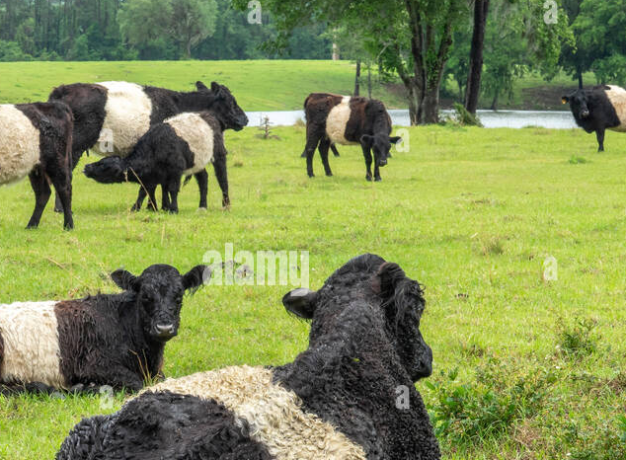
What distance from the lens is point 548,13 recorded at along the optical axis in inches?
2040

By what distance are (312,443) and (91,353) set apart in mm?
4819

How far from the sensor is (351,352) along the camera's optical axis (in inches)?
247

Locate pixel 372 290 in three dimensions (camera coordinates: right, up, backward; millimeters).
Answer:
(364, -373, -6812)

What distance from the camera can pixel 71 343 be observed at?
10.00 meters

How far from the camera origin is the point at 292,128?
4095 cm

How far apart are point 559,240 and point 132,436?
40.8 feet

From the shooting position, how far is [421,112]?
4706 centimetres

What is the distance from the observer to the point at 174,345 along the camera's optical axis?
36.9ft

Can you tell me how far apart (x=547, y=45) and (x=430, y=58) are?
232 inches

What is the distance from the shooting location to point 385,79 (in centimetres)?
5565

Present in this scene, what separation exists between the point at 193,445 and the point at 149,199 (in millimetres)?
14861

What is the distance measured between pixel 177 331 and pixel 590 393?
3676 mm

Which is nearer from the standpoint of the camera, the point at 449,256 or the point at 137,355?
the point at 137,355

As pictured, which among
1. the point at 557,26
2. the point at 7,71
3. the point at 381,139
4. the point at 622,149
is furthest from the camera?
the point at 7,71

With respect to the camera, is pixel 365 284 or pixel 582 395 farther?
pixel 582 395

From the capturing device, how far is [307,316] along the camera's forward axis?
7.12 meters

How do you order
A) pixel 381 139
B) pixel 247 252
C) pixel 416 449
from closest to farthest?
pixel 416 449 < pixel 247 252 < pixel 381 139

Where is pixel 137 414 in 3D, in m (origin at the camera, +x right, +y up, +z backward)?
(-0.91, -0.95, -5.66)

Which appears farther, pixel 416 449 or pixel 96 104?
pixel 96 104

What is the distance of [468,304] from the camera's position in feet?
42.5

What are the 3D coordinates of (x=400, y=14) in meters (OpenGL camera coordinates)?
(3.45, 8.56, -45.32)

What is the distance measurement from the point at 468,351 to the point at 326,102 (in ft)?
58.1
